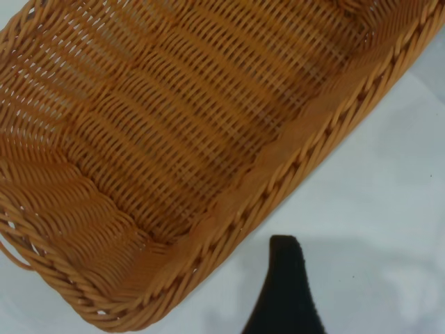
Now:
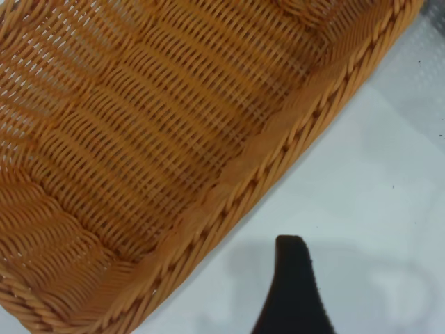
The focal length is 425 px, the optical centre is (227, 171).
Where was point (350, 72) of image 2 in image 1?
[396, 55]
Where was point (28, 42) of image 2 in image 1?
[69, 23]
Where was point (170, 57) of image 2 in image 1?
[206, 41]
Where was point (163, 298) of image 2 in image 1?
[203, 277]
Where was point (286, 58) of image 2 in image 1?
[324, 43]
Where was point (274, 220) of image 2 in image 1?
[308, 206]
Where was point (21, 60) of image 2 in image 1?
[62, 41]
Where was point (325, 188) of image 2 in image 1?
[361, 175]
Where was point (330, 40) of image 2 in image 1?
[370, 25]
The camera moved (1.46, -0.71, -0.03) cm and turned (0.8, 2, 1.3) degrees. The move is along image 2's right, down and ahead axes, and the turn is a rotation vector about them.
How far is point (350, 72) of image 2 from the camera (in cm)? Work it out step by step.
Same point in image 1: (396, 55)
Lens distortion: small
Without the rotation = (396, 55) rotated by (-0.8, -2, -1.3) degrees = (376, 59)
Parallax in x = 376 − 350 = 26 px
Pixels from centre = 376 − 227 = 149 px
Depth = (focal length × move right − pixels from centre × move ahead) / parallax = (425 × 1.46 − 149 × (-0.03)) / 26 = (620.5 − (-4.47)) / 26 = 624.97 / 26 = 24.0 cm
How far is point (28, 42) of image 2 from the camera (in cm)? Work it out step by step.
Same point in image 1: (69, 23)
Lens distortion: small
Without the rotation = (69, 23) rotated by (-0.8, -2, -1.3) degrees = (49, 31)
Parallax in x = 49 − 28 = 21 px
Pixels from centre = 49 − 227 = -178 px
Depth = (focal length × move right − pixels from centre × move ahead) / parallax = (425 × 1.46 − (-178) × (-0.03)) / 21 = (620.5 − 5.34) / 21 = 615.16 / 21 = 29.3 cm
